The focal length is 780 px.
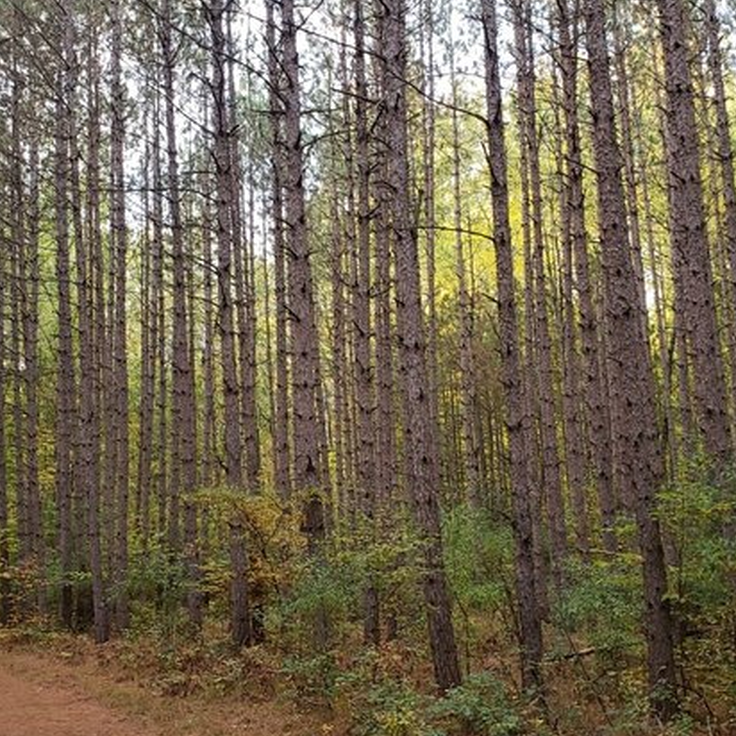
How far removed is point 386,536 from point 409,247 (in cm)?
311

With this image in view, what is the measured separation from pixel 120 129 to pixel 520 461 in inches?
420

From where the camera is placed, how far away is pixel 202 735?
7.48 m

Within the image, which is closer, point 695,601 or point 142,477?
point 695,601

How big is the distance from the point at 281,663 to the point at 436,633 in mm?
2971

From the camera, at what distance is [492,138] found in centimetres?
695

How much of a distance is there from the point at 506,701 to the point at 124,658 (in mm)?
6895

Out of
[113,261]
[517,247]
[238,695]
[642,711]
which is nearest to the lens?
[642,711]

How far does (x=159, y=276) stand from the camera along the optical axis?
56.4 feet

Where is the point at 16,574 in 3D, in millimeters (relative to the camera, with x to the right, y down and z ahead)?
(-7414, 4357, 16004)

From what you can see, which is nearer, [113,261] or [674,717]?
[674,717]

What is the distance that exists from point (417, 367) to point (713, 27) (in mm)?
9003

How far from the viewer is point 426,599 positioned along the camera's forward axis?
23.0 feet

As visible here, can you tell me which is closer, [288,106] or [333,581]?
[333,581]

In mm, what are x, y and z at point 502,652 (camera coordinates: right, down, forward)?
(1519, 3223, 8798)

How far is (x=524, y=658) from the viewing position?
6.68 metres

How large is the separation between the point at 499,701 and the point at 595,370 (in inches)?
256

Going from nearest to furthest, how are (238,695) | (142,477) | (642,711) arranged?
1. (642,711)
2. (238,695)
3. (142,477)

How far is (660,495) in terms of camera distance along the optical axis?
625 cm

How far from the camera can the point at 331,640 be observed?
914 centimetres

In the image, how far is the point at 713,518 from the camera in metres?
7.04

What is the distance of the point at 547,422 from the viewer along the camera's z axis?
1268 centimetres

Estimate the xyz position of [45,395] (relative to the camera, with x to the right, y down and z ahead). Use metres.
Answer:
(-10.36, 0.89, 24.51)
